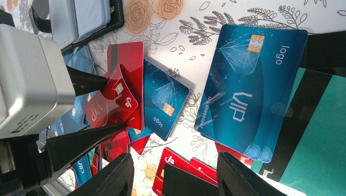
Any idea how wide the blue VIP card at (253,89) is? Answer in inches.
2.2
What is the length of the blue VIP card at (253,89) at its widest or tallest, whichever is longer? Answer in inches.
3.4
